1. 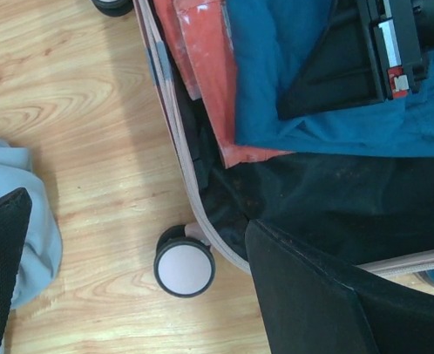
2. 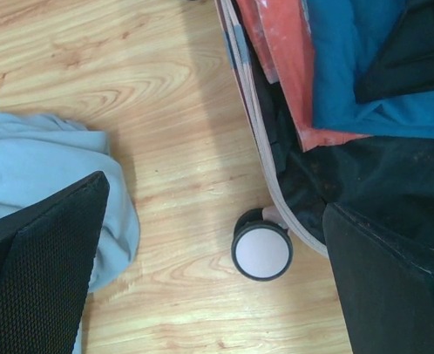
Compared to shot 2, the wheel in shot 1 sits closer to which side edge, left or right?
left
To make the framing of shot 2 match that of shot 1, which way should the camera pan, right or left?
right
